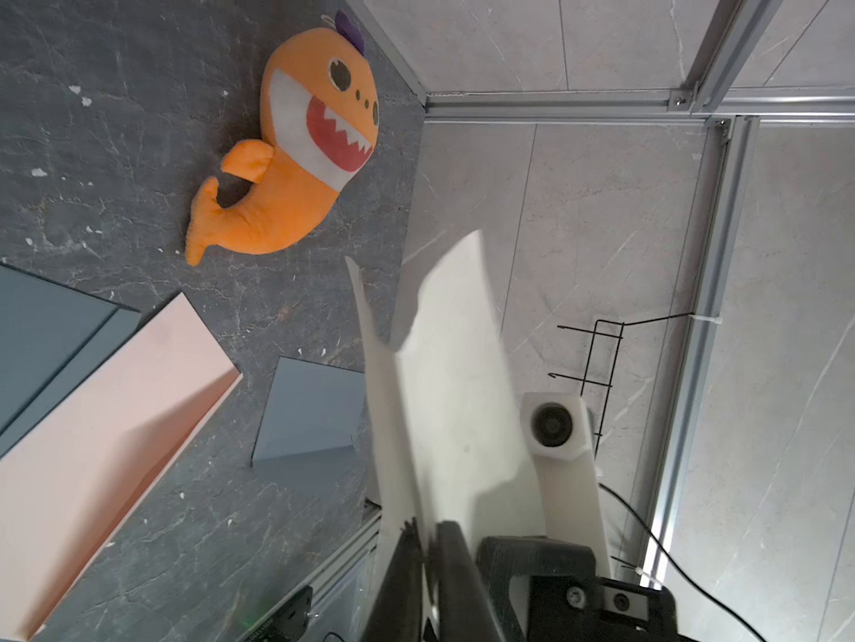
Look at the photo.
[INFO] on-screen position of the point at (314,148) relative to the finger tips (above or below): above
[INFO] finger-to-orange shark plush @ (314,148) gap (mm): 329
